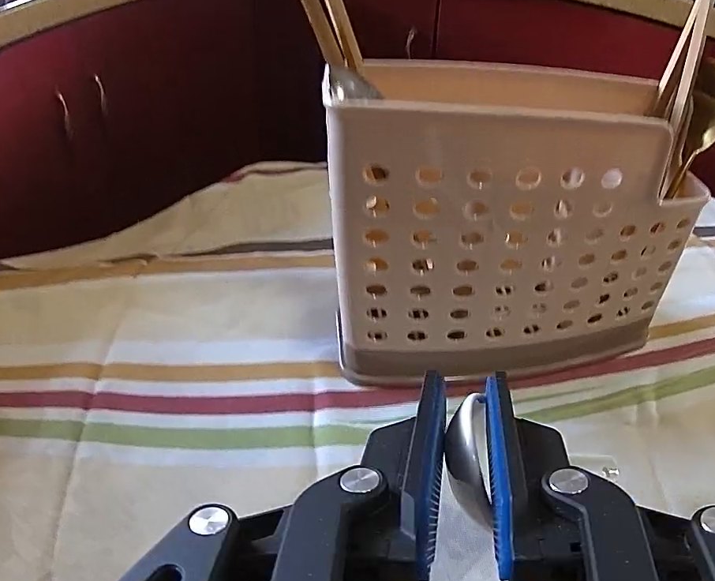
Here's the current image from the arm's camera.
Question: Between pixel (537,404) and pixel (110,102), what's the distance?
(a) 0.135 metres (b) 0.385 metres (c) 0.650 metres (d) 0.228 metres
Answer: c

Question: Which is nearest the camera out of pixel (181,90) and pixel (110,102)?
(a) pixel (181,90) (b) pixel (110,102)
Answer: b

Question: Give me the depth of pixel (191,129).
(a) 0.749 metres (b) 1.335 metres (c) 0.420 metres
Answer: a

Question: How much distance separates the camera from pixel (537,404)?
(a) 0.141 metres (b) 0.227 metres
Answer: b

